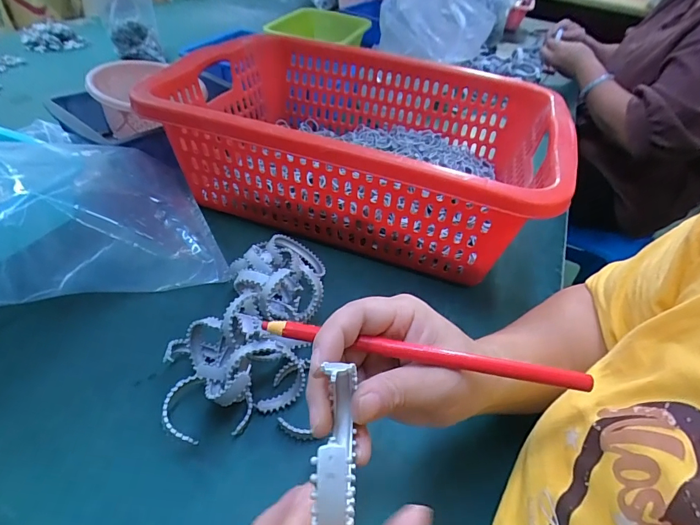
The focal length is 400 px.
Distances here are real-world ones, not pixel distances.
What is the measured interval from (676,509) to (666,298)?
0.385 feet

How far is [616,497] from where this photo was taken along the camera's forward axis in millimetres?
175

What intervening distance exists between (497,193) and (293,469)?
0.27 m

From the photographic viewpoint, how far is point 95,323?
15.23 inches

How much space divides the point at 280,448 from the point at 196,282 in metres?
0.20

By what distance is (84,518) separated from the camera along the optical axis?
0.885 ft

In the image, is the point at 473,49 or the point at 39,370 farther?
the point at 473,49

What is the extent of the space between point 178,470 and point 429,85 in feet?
1.70

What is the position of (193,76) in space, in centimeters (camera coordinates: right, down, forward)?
(-19.4, -23.0, 49.5)

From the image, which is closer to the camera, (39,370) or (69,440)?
(69,440)

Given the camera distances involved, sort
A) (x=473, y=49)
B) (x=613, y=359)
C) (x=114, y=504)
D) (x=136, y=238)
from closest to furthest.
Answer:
(x=613, y=359), (x=114, y=504), (x=136, y=238), (x=473, y=49)

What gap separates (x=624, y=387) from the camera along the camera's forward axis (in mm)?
203

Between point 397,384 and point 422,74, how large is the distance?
1.506 feet

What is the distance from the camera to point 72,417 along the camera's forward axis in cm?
32.0

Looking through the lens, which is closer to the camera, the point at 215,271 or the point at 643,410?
the point at 643,410

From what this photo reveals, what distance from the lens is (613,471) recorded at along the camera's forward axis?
181mm

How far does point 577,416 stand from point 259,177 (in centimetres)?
37.1

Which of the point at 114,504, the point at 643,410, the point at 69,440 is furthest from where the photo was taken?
the point at 69,440

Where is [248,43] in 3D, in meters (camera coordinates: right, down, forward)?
(-0.145, -0.314, 0.573)

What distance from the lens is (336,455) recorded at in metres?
0.14

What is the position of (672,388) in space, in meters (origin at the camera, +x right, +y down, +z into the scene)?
(0.143, 0.056, 0.177)

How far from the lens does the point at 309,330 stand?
8.52 inches

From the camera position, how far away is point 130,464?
0.978 feet
